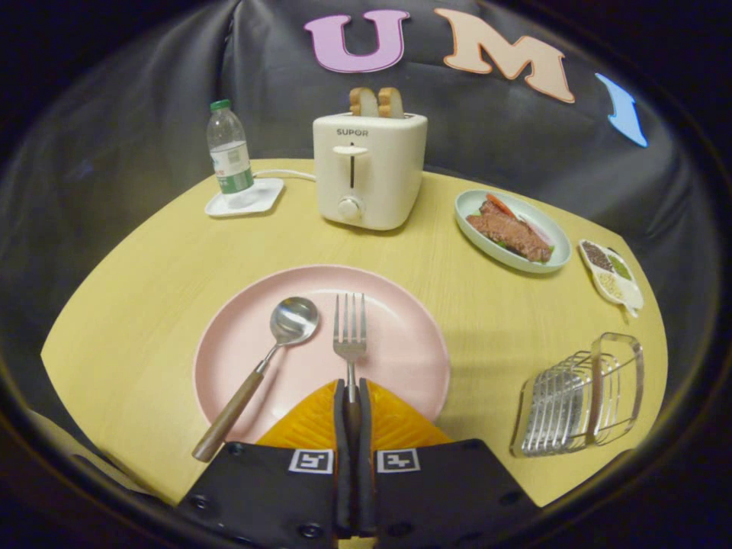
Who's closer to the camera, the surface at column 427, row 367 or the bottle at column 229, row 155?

surface at column 427, row 367

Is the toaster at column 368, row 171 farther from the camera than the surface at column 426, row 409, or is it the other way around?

toaster at column 368, row 171

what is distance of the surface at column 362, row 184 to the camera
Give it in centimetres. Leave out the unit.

27.6

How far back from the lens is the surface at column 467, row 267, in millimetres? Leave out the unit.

296

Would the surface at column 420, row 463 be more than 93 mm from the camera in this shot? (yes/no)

no

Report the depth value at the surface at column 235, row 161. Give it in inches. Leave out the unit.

12.6

